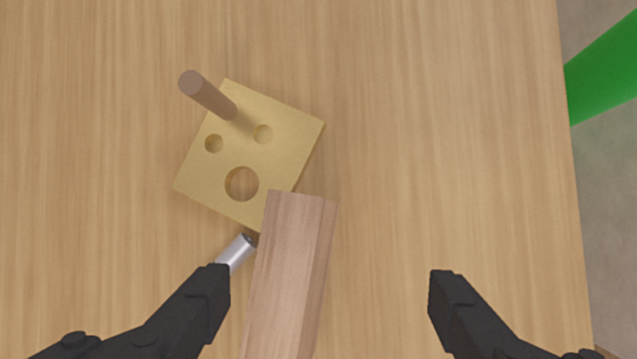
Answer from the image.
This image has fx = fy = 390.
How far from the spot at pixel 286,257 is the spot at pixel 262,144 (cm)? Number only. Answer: 10.6
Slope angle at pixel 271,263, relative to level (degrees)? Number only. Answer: 0
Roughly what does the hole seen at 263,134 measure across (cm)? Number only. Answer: 1.3
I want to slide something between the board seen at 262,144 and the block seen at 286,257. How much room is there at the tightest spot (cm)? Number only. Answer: 0.6
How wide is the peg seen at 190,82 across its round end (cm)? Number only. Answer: 1.3
